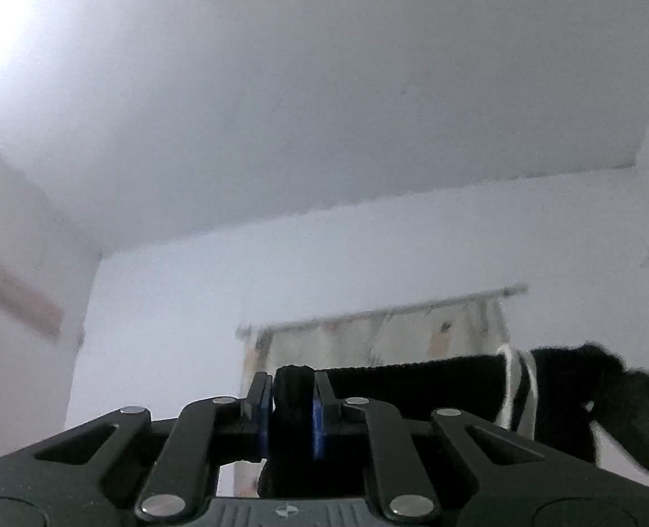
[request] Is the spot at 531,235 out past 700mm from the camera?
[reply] yes
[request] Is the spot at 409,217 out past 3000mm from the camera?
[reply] no
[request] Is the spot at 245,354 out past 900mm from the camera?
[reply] yes
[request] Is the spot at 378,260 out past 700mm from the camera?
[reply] yes
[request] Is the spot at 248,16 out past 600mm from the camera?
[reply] yes
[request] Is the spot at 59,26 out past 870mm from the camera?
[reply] yes
